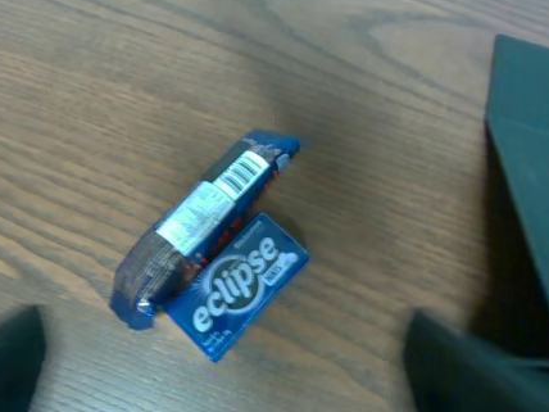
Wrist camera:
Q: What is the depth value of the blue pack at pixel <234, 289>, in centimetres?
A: 22.0
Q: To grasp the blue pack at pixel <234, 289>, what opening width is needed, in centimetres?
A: 3.6
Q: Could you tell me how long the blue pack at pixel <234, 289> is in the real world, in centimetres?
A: 7.5
